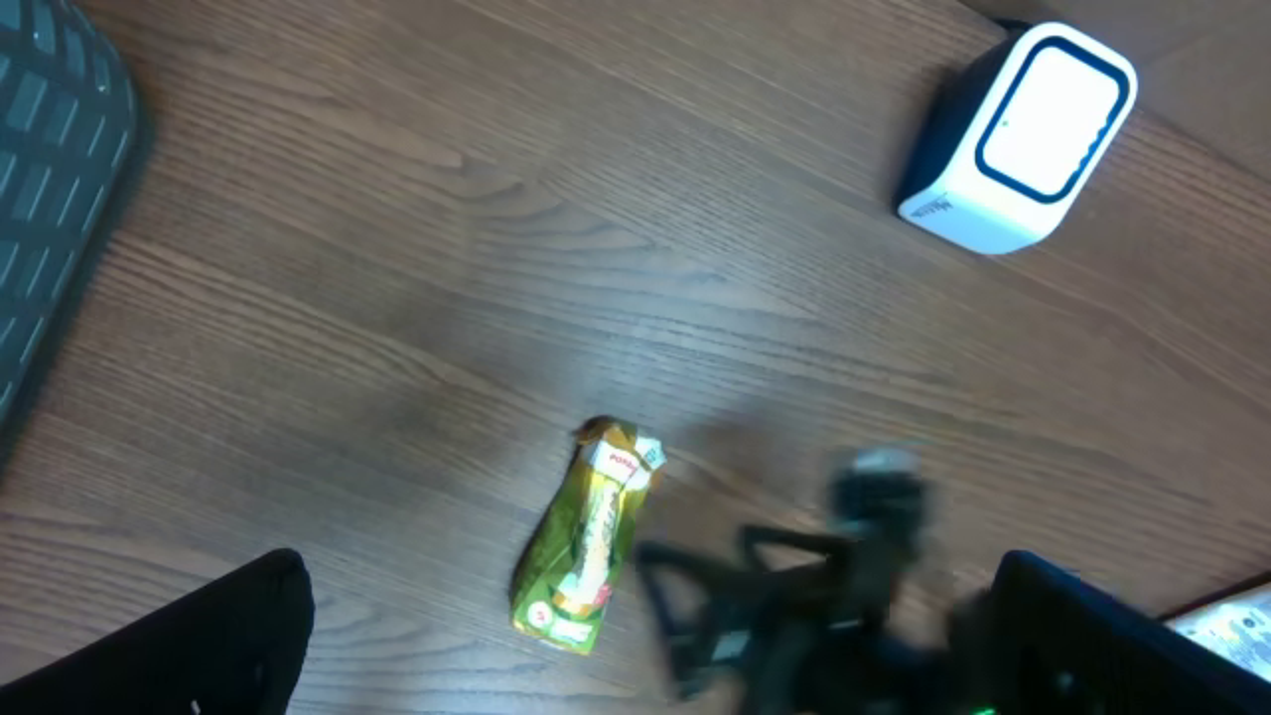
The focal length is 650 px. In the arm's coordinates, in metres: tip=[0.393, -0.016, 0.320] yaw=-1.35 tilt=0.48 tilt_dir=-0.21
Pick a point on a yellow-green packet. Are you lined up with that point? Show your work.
Yellow-green packet: at (580, 545)
Where the gripper would land: (530, 402)
Error right in the picture ~ 0.027 m
Error up in the picture ~ -0.080 m
Picture right, in the arm's axes = (cos(yaw), sin(yaw)) = (cos(-1.35), sin(-1.35)) = (0.219, -0.976)
Picture up, in the arm's axes = (-sin(yaw), cos(yaw)) = (0.976, 0.219)
Move = error right * picture right + error up * picture up = 0.027 * (0.219, -0.976) + (-0.080) * (0.976, 0.219) = (-0.072, -0.044) m
New position = tip + move = (0.393, -0.016) + (-0.072, -0.044) = (0.321, -0.060) m
Distance to move = sqrt((-0.072)**2 + (-0.044)**2) = 0.084 m
Lined up (within 0.02 m)? 0.084 >= 0.02, so no
